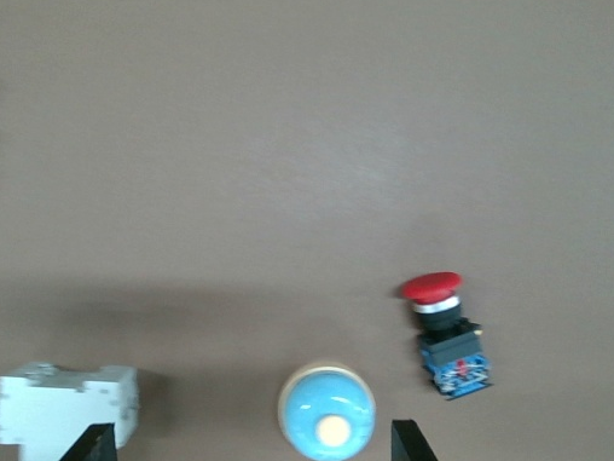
[INFO] the red-capped push button seen at (430, 288) longest visible dimension: 0.037 m
[INFO] distance camera to the red-capped push button seen at (430, 288): 0.295 m
